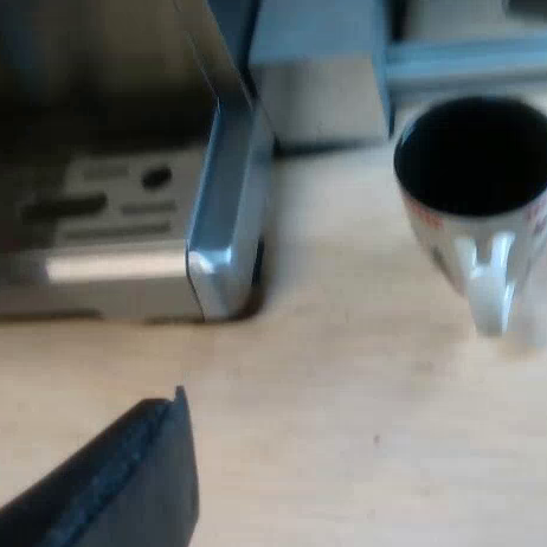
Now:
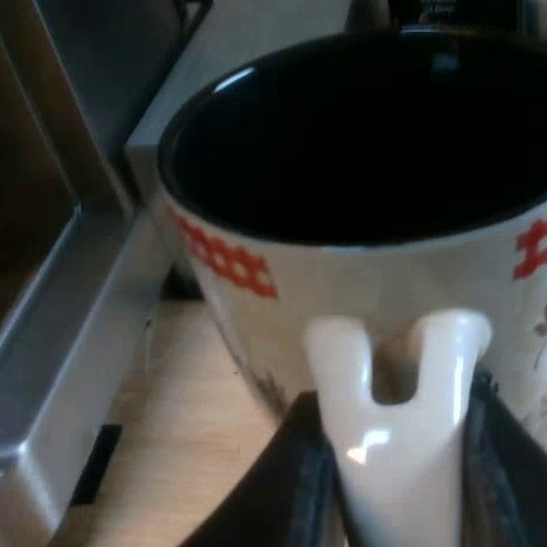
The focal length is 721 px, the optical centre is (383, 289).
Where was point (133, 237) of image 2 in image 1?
[256, 120]
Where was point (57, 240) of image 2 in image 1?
[211, 126]
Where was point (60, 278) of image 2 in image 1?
[220, 151]
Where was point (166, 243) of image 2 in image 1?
[272, 121]
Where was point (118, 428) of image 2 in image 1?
[263, 242]
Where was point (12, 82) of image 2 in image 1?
[184, 29]
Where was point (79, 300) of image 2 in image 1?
[236, 164]
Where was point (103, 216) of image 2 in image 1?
[236, 107]
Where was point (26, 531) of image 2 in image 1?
[235, 295]
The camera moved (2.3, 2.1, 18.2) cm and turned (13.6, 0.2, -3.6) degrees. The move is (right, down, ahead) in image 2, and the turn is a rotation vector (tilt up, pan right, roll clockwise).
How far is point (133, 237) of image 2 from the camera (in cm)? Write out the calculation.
Same point in image 1: (256, 120)
Lens distortion: small
With the camera's turn undone = (256, 120) rotated by (-13.6, -0.2, 3.6) degrees = (262, 287)
Disparity in x = 262 − 133 = 129 px
Pixels from centre = 262 − 383 = -121 px
Depth = (focal length × move right − pixels from centre × move ahead) ÷ disparity = (721 × 2.3 − (-121) × 18.2) ÷ 129 = (1658.3 − (-2202.2)) ÷ 129 = 3860.5 ÷ 129 = 29.9 cm
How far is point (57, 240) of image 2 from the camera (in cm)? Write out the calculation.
Same point in image 1: (211, 126)
Lens distortion: small
With the camera's turn undone = (211, 126) rotated by (-13.6, -0.2, 3.6) degrees = (218, 289)
Disparity in x = 218 − 57 = 161 px
Pixels from centre = 218 − 383 = -165 px
Depth = (focal length × move right − pixels from centre × move ahead) ÷ disparity = (721 × 2.3 − (-165) × 18.2) ÷ 161 = (1658.3 − (-3003)) ÷ 161 = 4661.3 ÷ 161 = 29.0 cm
